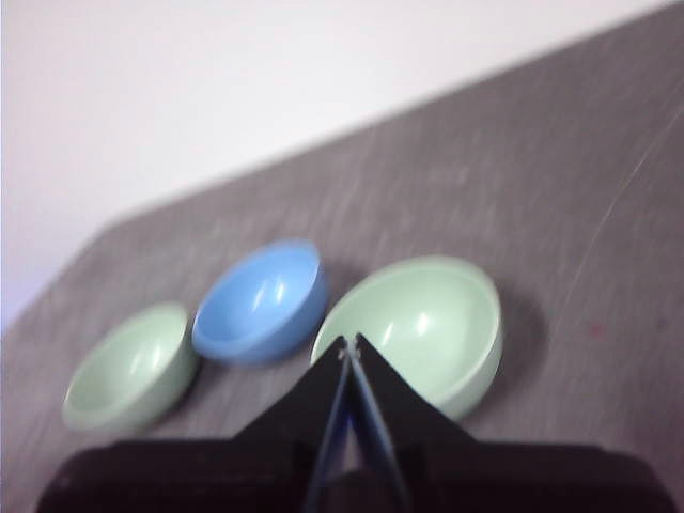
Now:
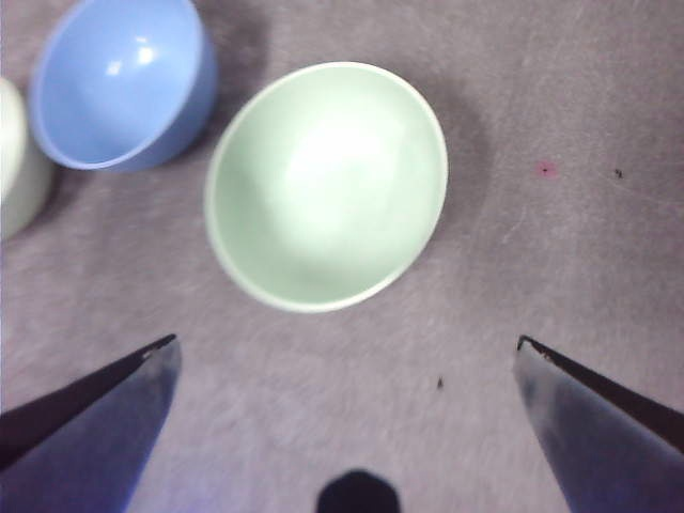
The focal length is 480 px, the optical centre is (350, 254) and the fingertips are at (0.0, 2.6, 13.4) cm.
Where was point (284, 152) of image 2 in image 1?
[375, 334]
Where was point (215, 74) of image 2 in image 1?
[324, 300]
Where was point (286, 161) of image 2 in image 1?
[378, 336]
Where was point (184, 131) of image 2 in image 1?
[297, 330]
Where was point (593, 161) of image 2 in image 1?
[635, 320]
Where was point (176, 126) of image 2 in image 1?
[293, 322]
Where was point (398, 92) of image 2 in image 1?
[462, 281]
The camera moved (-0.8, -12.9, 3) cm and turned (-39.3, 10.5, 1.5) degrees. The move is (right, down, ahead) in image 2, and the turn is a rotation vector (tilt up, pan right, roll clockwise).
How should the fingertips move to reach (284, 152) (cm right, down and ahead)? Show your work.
In image 1: (375, 334)
Lens distortion: small
With the camera's turn undone = (375, 334) rotated by (39.3, -10.5, -1.5) degrees = (278, -23)
Disparity in y = -23 - 152 = -175 px
Pixels from centre = -23 - 254 = -277 px
Depth = (focal length · move down - pixels from centre · move ahead) / disparity = (480 · (-12.9) - (-277) · 3) / (-175) = (-6192 - (-831)) / (-175) = -5361 / (-175) = 30.6 cm
Right of the camera = (x - centre x) · depth / focal length = (284 - 350) · 30.6 / 480 = -4.2 cm
Down from the camera = (y - centre y) · depth / focal length = (152 - 254) · 30.6 / 480 = -6.5 cm
From the fingertips = (right, down, depth) - fingertips = (-4.2, -6.5, 30.6) - (0.0, 2.6, 13.4) = (-4.2, -9.1, 17.2) cm
Would the fingertips close on that exact spot? no
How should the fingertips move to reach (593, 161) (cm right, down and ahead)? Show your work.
In image 1: (635, 320)
Lens distortion: small
With the camera's turn undone = (635, 320) rotated by (39.3, -10.5, -1.5) degrees = (555, -38)
Disparity in y = -38 - 161 = -199 px
Pixels from centre = -38 - 254 = -292 px
Depth = (focal length · move down - pixels from centre · move ahead) / disparity = (480 · (-12.9) - (-292) · 3) / (-199) = (-6192 - (-876)) / (-199) = -5316 / (-199) = 26.7 cm
Right of the camera = (x - centre x) · depth / focal length = (593 - 350) · 26.7 / 480 = 13.5 cm
Down from the camera = (y - centre y) · depth / focal length = (161 - 254) · 26.7 / 480 = -5.2 cm
From the fingertips = (right, down, depth) - fingertips = (13.5, -5.2, 26.7) - (0.0, 2.6, 13.4) = (13.5, -7.8, 13.3) cm
Would the fingertips close on that exact spot? no
